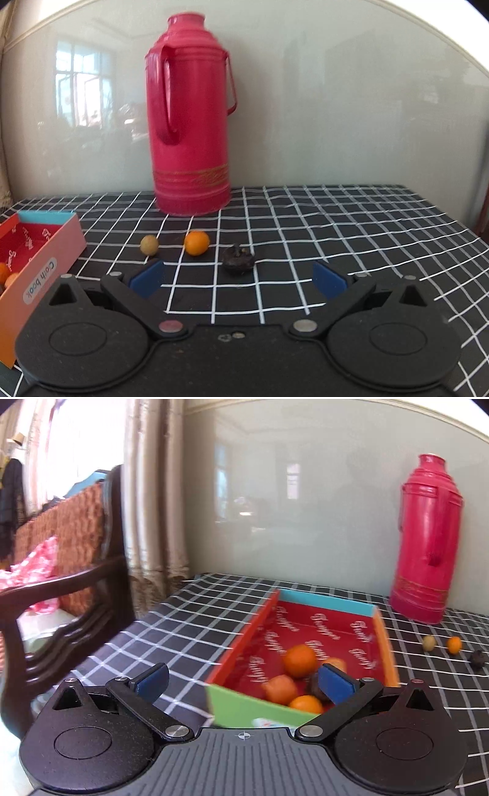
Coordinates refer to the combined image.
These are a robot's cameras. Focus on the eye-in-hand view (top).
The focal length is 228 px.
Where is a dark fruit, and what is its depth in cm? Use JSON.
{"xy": [238, 260], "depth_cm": 24.8}
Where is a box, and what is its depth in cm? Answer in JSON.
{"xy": [58, 244], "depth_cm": 21.3}
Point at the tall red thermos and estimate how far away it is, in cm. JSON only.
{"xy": [191, 128], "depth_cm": 32.5}
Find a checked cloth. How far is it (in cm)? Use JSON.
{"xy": [351, 232], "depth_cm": 32.4}
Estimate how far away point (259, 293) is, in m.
0.223
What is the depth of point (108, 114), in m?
0.429
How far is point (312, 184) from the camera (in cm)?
52.8
